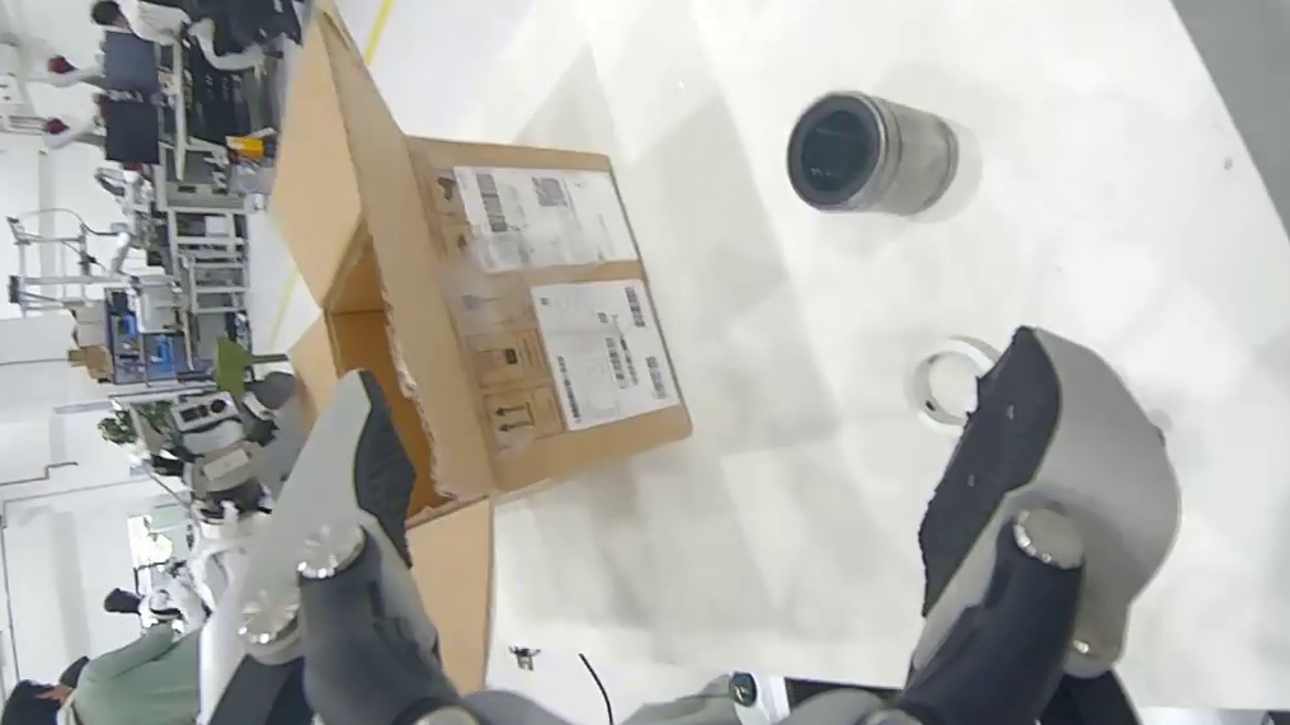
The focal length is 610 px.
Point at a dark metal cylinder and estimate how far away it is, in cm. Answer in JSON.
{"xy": [876, 152], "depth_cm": 24.6}
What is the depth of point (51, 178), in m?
4.745
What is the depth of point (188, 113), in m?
3.902
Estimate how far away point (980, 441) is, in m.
0.095
